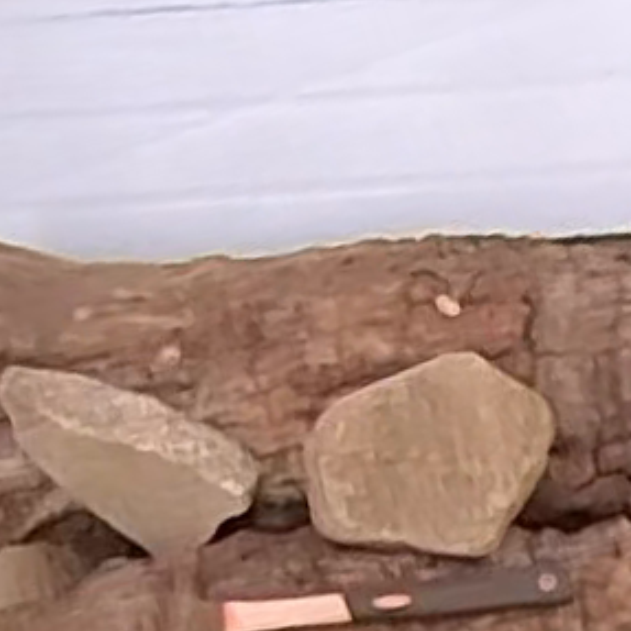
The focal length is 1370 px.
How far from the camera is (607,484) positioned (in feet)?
4.06

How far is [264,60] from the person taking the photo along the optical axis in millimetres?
1501

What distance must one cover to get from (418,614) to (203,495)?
0.772 ft

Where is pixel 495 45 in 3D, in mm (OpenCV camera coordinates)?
(198, -298, 1493)

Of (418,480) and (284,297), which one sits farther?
(284,297)

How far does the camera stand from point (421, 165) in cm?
154.4

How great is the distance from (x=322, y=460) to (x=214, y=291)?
0.25 metres

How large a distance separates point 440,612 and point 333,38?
669 millimetres

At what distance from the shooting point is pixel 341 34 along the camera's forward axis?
1494mm

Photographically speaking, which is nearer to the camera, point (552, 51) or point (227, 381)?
point (227, 381)

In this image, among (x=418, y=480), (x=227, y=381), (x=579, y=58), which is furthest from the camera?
(x=579, y=58)

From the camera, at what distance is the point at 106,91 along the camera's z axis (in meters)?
1.51

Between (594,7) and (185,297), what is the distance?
0.55 m

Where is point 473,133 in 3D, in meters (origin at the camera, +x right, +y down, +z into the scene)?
(0.177, -0.204, 1.524)

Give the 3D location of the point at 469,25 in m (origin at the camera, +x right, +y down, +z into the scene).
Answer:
(0.169, -0.318, 1.489)

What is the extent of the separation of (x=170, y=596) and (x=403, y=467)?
0.22 metres

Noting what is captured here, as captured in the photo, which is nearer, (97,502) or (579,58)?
(97,502)

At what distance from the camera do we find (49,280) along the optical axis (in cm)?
137.6

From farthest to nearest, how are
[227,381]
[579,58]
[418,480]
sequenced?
[579,58] > [227,381] > [418,480]

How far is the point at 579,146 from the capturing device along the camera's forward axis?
4.956ft

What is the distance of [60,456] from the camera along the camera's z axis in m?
1.22

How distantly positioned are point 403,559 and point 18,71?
70.2 centimetres

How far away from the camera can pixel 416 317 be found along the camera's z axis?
4.094 feet
